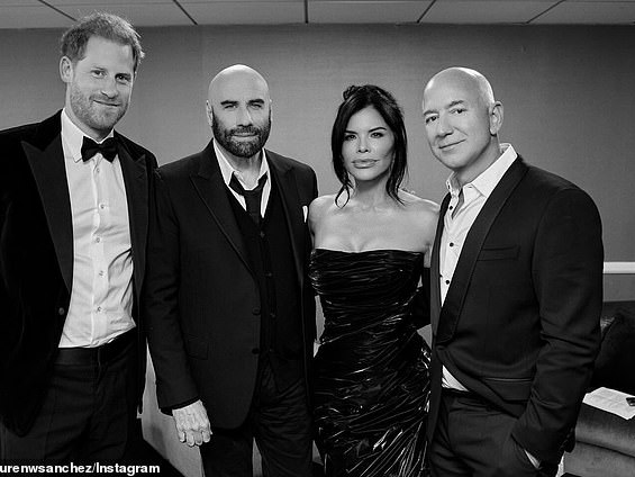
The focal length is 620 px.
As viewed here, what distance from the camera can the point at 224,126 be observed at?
2.04 metres

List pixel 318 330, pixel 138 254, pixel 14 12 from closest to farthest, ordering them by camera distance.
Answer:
pixel 138 254 < pixel 14 12 < pixel 318 330

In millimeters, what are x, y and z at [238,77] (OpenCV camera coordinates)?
(-260, -533, 2050)

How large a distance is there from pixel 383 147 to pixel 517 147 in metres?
3.20

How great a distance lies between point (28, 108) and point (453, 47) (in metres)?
3.33

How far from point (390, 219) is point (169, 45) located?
329 cm

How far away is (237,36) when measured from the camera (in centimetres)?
481

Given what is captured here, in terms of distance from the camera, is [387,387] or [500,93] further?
[500,93]

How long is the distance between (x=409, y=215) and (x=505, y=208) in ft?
1.97

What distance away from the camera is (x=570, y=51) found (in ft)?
16.2

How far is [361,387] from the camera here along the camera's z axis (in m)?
2.05

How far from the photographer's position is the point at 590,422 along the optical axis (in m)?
3.12

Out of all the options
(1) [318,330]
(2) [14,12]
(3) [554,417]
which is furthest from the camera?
(1) [318,330]

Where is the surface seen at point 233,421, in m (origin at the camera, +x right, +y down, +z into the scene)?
(-0.27, 0.58, 1.97)

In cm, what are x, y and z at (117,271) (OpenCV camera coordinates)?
(-62, 10, 192)

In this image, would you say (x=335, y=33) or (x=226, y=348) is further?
(x=335, y=33)

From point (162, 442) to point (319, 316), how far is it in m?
1.75

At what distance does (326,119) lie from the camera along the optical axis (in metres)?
4.93

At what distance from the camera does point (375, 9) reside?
4340mm

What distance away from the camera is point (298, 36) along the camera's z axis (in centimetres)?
483

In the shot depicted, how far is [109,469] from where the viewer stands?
2025mm

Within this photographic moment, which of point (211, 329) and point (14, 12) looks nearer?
point (211, 329)

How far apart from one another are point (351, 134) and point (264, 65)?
114 inches
